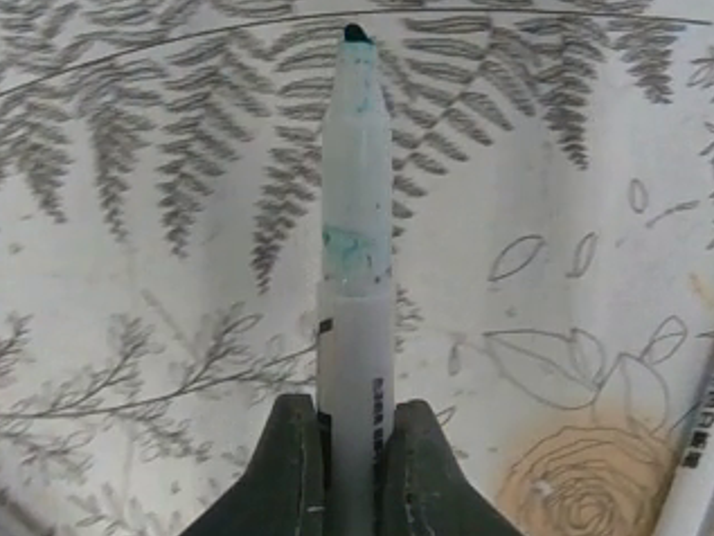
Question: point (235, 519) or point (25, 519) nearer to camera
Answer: point (235, 519)

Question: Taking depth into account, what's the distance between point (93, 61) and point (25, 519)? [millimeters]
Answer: roughly 100 mm

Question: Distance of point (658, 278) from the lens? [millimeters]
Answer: roughly 192 mm

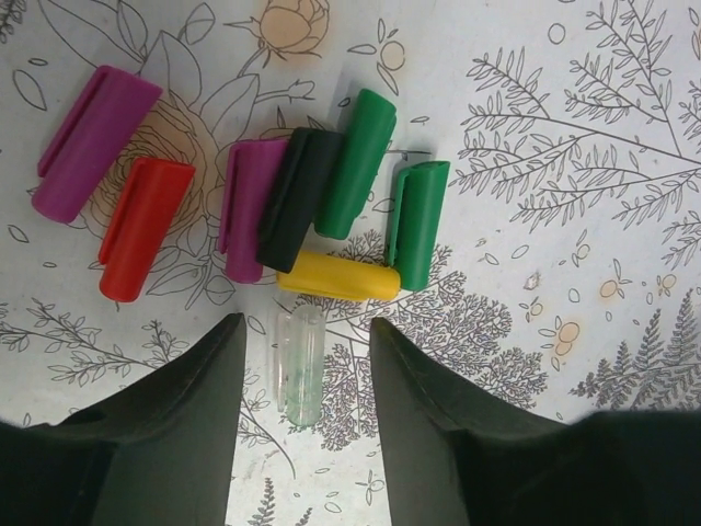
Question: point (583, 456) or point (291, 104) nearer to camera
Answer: point (583, 456)

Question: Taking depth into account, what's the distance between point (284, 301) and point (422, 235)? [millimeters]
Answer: roughly 49 mm

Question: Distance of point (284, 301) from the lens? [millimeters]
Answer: roughly 153 mm

